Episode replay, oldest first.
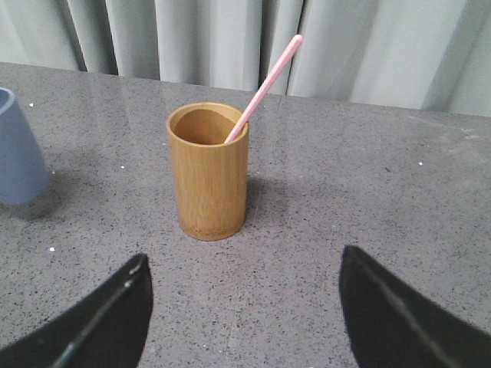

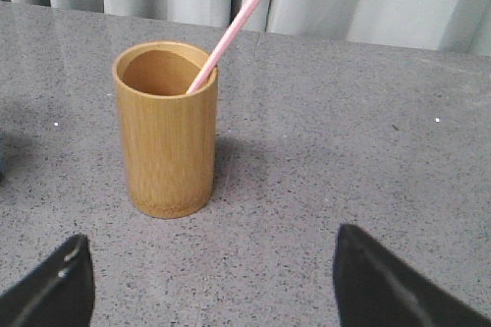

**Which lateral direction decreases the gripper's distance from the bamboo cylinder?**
Left

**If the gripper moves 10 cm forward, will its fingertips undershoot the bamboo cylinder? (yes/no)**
Yes

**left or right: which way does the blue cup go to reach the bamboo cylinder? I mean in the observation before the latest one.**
Right

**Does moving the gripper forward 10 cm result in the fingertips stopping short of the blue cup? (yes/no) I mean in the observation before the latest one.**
Yes

